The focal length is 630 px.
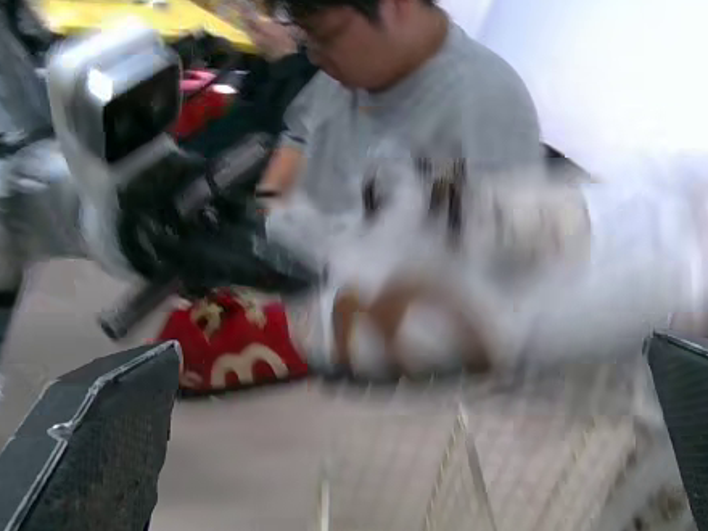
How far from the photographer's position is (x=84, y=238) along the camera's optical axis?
0.331 meters

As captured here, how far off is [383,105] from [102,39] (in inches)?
26.74

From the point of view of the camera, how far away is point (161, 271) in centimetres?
29.3

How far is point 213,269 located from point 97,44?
104 mm

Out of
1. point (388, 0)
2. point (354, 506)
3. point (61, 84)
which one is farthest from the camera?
point (388, 0)

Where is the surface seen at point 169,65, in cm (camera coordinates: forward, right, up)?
(26.6, -7.8, 8.4)

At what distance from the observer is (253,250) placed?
0.923 ft

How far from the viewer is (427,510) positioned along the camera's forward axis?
0.395 m

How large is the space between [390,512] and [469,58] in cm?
67.4

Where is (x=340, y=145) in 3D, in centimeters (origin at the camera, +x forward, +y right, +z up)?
(94.8, -2.3, 17.8)

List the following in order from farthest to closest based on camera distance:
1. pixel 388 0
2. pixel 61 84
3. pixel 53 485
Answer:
pixel 388 0
pixel 61 84
pixel 53 485

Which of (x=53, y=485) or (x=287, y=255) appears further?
(x=287, y=255)

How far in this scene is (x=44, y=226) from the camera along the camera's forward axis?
338 mm

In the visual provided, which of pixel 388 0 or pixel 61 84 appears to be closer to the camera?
pixel 61 84

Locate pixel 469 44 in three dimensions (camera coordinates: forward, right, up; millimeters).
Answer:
(890, 159, 309)

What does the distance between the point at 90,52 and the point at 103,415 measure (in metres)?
0.221

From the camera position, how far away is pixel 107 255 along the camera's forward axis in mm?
312

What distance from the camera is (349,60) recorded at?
0.876 metres

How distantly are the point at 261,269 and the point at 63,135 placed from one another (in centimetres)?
10.6

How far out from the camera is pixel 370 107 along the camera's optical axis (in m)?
0.919

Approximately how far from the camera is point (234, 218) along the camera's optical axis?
0.976 feet

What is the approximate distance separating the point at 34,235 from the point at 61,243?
0.015 metres
